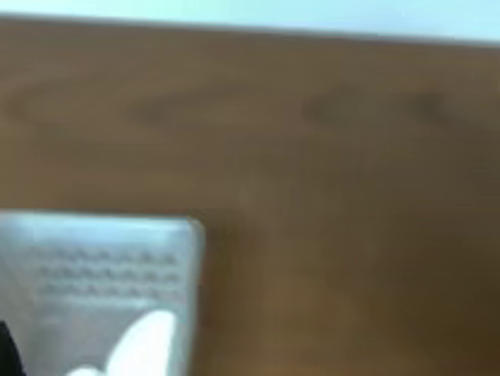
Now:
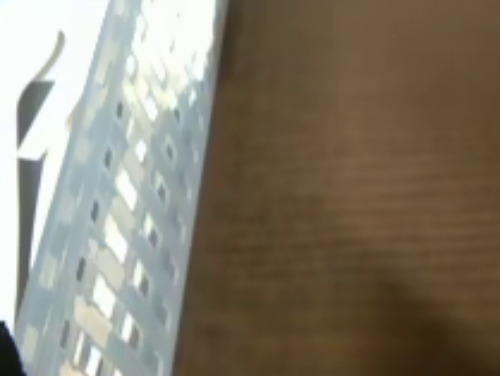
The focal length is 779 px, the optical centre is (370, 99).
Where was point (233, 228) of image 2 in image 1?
out of view
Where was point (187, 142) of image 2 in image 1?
out of view
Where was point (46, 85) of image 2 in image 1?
out of view
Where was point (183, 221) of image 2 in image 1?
out of view
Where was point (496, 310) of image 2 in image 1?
out of view
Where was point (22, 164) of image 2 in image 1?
out of view
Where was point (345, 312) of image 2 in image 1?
out of view
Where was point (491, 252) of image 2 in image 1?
out of view
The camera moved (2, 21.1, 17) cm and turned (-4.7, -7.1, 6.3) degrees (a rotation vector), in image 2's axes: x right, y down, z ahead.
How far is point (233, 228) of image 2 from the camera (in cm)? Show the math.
Same point in image 1: out of view, so can't triangulate
Depth by eye ≈ 24.4 cm
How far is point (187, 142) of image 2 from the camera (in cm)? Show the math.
Same point in image 1: out of view, so can't triangulate
Depth by eye ≈ 24.1 cm
